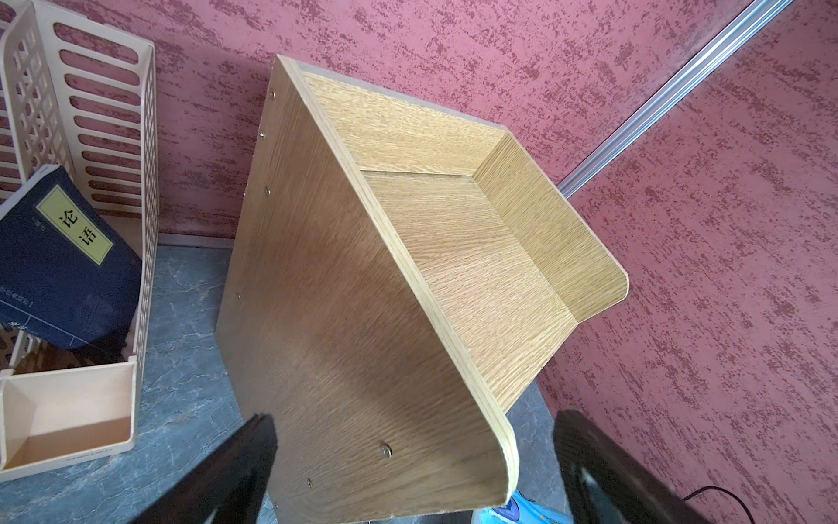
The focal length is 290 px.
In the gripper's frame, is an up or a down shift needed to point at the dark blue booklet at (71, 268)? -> down
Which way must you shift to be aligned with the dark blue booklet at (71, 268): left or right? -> left
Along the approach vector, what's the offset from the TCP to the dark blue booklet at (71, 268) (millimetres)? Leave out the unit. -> 209
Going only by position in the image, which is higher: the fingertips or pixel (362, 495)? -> the fingertips
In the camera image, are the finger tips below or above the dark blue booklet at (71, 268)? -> below
